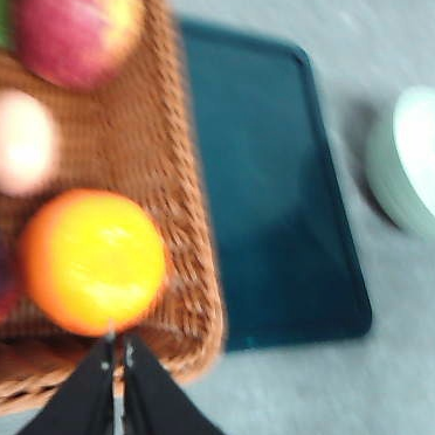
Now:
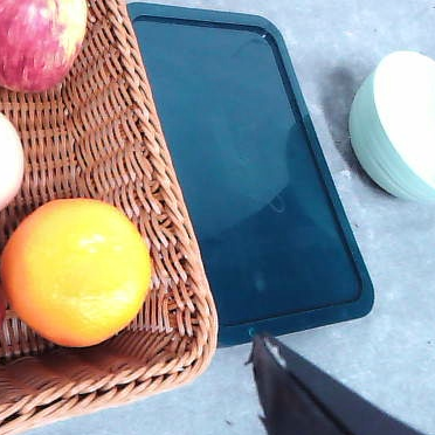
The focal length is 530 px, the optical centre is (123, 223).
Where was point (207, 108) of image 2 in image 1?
[230, 120]
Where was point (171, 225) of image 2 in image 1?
[187, 227]
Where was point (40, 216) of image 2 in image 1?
[60, 203]
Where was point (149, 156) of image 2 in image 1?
[173, 159]
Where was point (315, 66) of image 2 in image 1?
[338, 94]
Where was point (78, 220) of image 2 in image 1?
[100, 212]
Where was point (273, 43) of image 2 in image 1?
[300, 68]
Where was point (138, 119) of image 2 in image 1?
[167, 123]
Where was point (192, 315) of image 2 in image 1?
[198, 316]
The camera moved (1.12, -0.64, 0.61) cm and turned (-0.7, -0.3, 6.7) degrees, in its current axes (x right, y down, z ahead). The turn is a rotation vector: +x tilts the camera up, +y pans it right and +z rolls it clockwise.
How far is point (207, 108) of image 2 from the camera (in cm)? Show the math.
Match in image 1: (230, 120)
Lens distortion: small
With the camera's turn undone = (230, 120) rotated by (0.7, 0.3, -6.7) degrees = (220, 101)
Disparity in x = 220 - 207 = 13 px
Pixels from centre = 220 - 123 = 97 px
Depth = (focal length * move right - pixels from centre * move ahead) / disparity = (530 * 1.12 - 97 * 0.61) / 13 = (593.6 - 59.17) / 13 = 534.43 / 13 = 41.1 cm
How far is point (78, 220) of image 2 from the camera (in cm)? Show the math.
Match in image 1: (100, 212)
Lens distortion: small
With the camera's turn undone = (100, 212) rotated by (0.7, 0.3, -6.7) degrees = (101, 208)
Disparity in x = 101 - 78 = 23 px
Pixels from centre = 101 - 123 = -22 px
Depth = (focal length * move right - pixels from centre * move ahead) / disparity = (530 * 1.12 - (-22) * 0.61) / 23 = (593.6 - (-13.42)) / 23 = 607.02 / 23 = 26.4 cm
